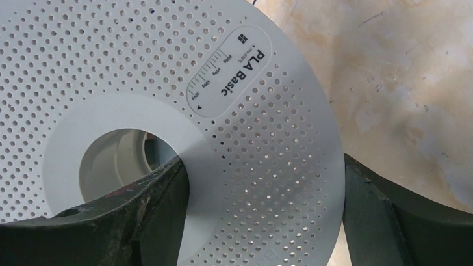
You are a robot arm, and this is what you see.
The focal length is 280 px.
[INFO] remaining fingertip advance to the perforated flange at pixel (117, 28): 2.7 cm
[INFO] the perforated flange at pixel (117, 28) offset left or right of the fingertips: 6.4 cm to the left
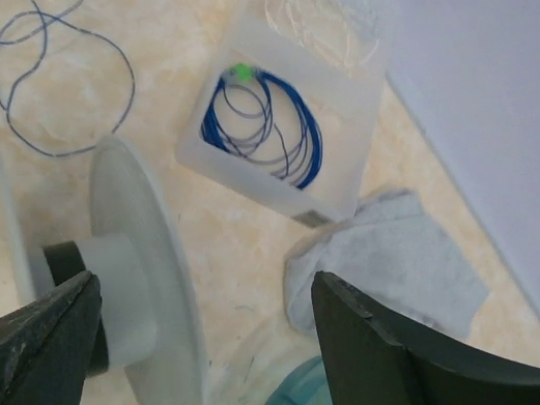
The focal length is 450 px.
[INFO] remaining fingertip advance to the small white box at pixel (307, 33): 41.7 cm
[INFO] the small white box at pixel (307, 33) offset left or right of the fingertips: 10.5 cm to the right
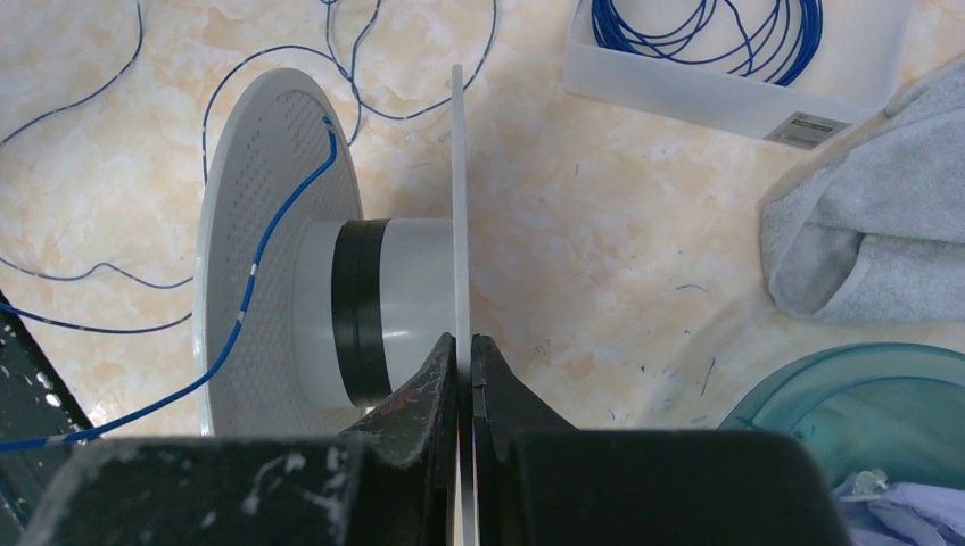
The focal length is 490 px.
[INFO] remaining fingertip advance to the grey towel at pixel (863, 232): 12.0 cm
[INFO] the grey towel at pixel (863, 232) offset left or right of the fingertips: 22.4 cm to the right
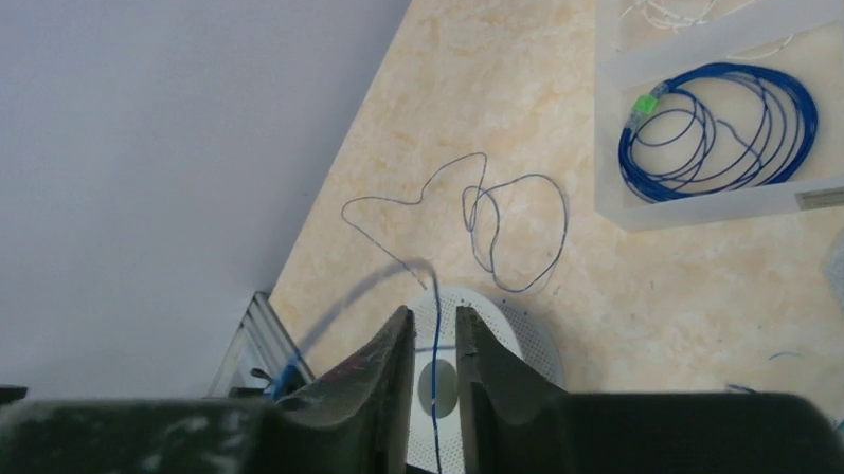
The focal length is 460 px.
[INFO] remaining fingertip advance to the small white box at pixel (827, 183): 13.5 cm
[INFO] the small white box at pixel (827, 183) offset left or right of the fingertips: 24.3 cm to the right
